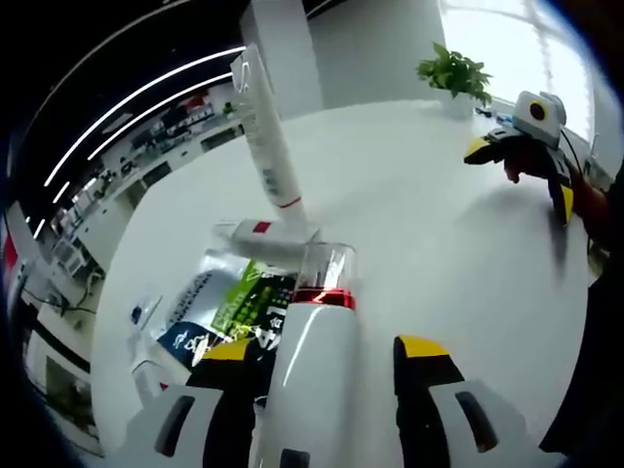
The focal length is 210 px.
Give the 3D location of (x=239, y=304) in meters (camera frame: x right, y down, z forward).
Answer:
(-0.069, 0.049, 0.159)

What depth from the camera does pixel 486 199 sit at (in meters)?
0.208

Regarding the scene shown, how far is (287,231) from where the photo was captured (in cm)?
17.9

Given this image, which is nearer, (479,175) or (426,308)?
(426,308)

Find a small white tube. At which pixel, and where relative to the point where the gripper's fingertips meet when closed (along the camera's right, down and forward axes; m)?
[258, 239], offset (-0.054, -0.057, 0.056)

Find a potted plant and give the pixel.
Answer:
[453, 73]

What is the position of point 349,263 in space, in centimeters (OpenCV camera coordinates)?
(1.8, 1.1, 13.2)

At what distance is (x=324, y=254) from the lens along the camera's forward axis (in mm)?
138

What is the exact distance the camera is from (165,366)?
121mm

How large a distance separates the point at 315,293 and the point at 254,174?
343mm

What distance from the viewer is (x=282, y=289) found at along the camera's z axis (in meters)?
0.164

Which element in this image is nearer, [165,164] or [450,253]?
[450,253]

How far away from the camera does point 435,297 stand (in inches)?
5.35

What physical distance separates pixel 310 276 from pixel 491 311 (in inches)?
5.59

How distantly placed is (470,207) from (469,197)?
24 millimetres

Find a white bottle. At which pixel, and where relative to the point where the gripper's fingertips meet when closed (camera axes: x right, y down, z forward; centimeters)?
[312, 380], offset (-0.2, 1.1, -4.5)

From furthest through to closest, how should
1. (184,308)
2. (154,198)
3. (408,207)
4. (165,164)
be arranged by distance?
1. (165,164)
2. (154,198)
3. (408,207)
4. (184,308)

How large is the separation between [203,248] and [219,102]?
205.25 inches

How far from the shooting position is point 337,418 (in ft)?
0.235

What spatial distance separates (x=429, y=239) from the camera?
0.586ft

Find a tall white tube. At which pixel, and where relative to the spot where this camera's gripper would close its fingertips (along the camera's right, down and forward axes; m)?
(268, 136), offset (-0.042, -0.142, 0.028)
